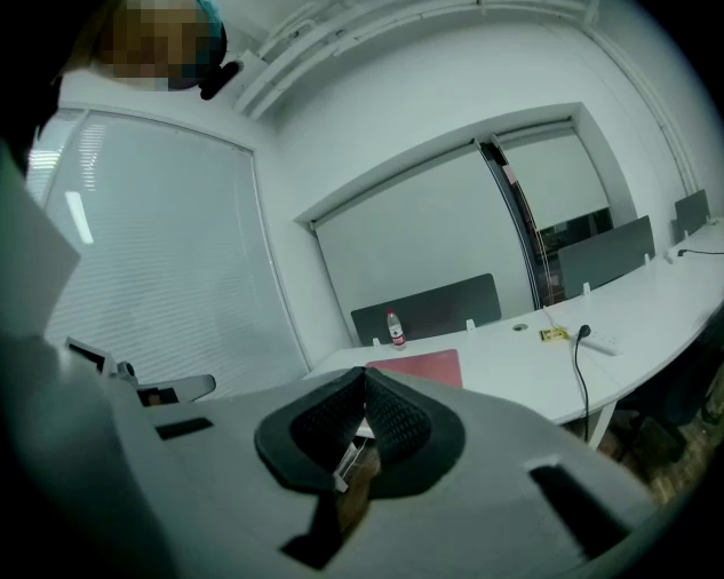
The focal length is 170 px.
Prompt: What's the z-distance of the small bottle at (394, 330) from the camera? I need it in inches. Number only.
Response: 34.2

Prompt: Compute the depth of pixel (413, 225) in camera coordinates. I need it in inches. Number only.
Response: 39.9

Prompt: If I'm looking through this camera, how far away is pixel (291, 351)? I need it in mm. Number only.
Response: 966

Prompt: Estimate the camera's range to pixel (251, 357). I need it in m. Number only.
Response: 0.766

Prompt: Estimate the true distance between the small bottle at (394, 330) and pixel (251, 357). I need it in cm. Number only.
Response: 74.5

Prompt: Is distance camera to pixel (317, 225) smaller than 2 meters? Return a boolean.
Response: true

